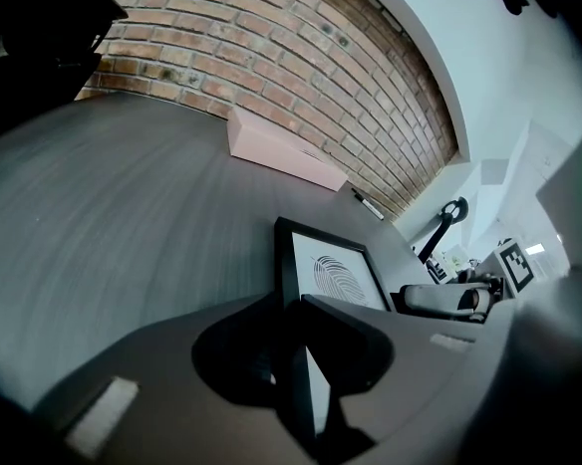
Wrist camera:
how far is the point at (336, 170) from the point at (331, 209) in real life
Use inches.

5.1

how far the point at (288, 136) from the point at (155, 150)
Use inches.

11.7

I'd like the distance from the camera to the point at (155, 150). Use inches.

5.7

Is the point at (403, 277) farther from the camera than the point at (288, 136)?

no

Depth of the point at (336, 170) from the viewer (inches)?

14.4

Find the distance between the point at (331, 209) and the camera. Use inches.

12.2

